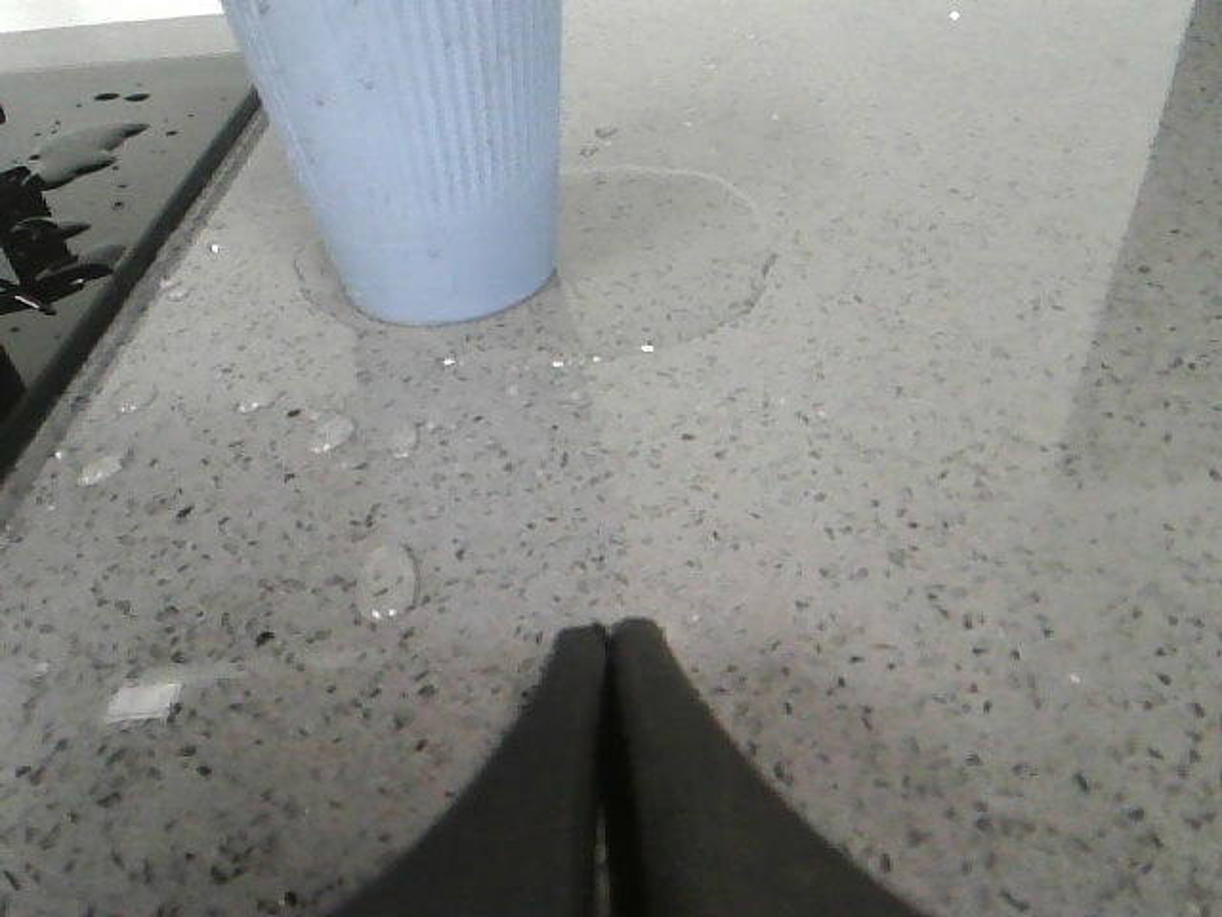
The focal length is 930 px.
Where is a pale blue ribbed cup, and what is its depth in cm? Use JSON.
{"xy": [413, 109], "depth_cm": 19.2}
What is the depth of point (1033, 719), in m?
0.142
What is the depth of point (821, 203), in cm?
28.1
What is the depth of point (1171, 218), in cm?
26.3
